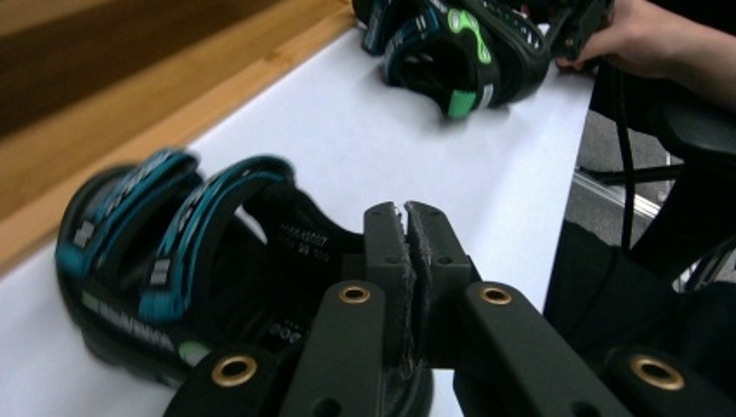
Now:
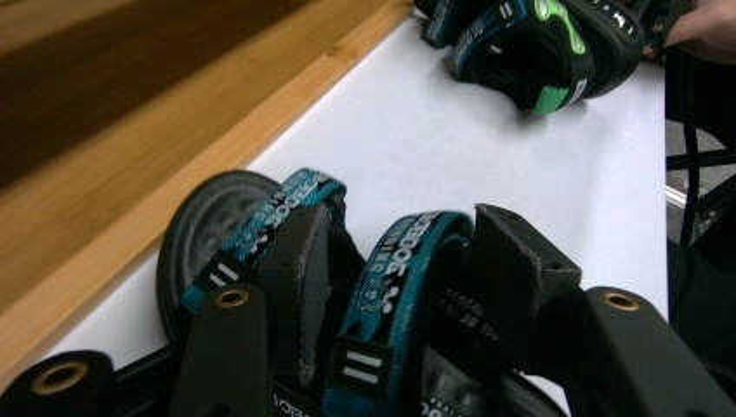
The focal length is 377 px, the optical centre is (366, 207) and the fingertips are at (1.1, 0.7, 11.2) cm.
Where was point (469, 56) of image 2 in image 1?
[393, 63]
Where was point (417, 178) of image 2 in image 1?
[331, 170]
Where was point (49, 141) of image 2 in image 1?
out of view
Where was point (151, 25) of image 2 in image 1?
[103, 29]
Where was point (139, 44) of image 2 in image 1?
[89, 46]
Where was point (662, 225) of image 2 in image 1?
[559, 219]
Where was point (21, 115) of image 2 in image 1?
out of view
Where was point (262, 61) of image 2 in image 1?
[203, 64]
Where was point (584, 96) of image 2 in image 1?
[499, 101]
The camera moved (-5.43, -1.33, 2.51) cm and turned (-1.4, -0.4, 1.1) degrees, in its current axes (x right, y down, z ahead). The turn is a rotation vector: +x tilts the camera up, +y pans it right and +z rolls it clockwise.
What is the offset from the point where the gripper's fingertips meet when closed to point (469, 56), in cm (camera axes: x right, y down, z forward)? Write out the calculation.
Match in image 1: (393, 63)
Lens distortion: small
Corrected for the turn = (393, 63) rotated by (1.4, 0.4, -1.1) degrees = (393, 52)
Shift in x = 393 - 469 = -76 px
Pixels from centre = 393 - 366 = 27 px
Depth = (focal length · move right - pixels from centre · move ahead) / shift = (377 · (-5.43) - 27 · 2.51) / (-76) = (-2047.11 - 67.77) / (-76) = -2114.88 / (-76) = 27.8 cm
Right of the camera = (x - centre x) · depth / focal length = (469 - 366) · 27.8 / 377 = 7.6 cm
Down from the camera = (y - centre y) · depth / focal length = (56 - 207) · 27.8 / 377 = -11.1 cm
Offset = (right, down, depth) - fingertips = (7.6, -11.1, 27.8) - (1.1, 0.7, 11.2) = (6.5, -11.8, 16.6) cm
Between the fingers? no
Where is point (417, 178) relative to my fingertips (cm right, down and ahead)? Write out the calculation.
Match in image 1: (331, 170)
Lens distortion: small
Corrected for the turn = (331, 170) rotated by (1.4, 0.4, -1.1) degrees = (333, 161)
Shift in x = 333 - 417 = -84 px
Pixels from centre = 333 - 366 = -33 px
Depth = (focal length · move right - pixels from centre · move ahead) / shift = (377 · (-5.43) - (-33) · 2.51) / (-84) = (-2047.11 - (-82.83)) / (-84) = -1964.28 / (-84) = 23.4 cm
Right of the camera = (x - centre x) · depth / focal length = (417 - 366) · 23.4 / 377 = 3.2 cm
Down from the camera = (y - centre y) · depth / focal length = (178 - 207) · 23.4 / 377 = -1.8 cm
Offset = (right, down, depth) - fingertips = (3.2, -1.8, 23.4) - (1.1, 0.7, 11.2) = (2.1, -2.5, 12.2) cm
Between the fingers? no
